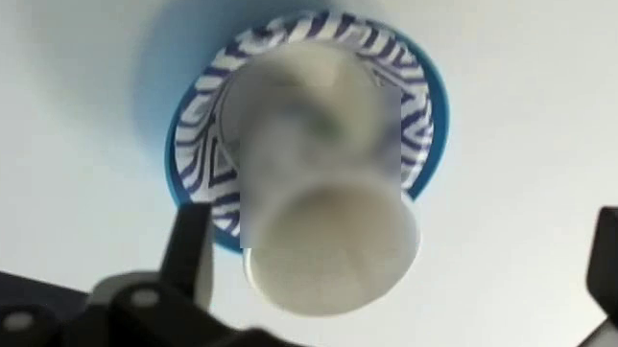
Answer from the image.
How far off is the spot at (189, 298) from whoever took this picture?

0.126 m

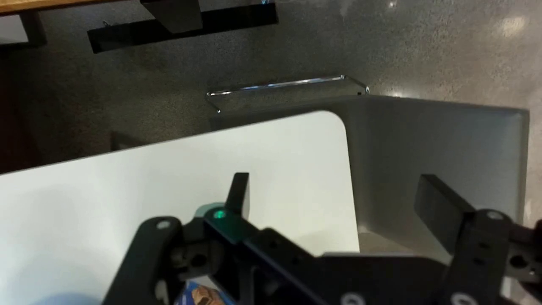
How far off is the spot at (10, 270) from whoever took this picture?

0.497 m

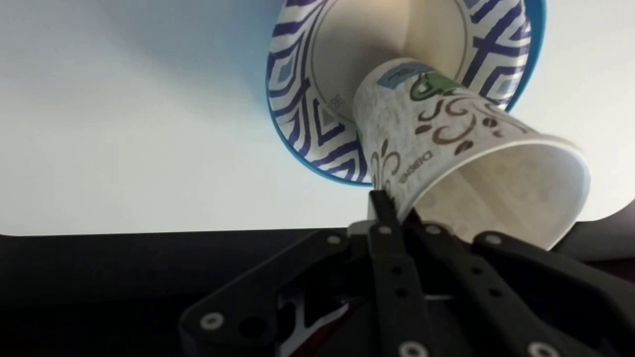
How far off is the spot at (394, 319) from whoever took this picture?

0.078 m

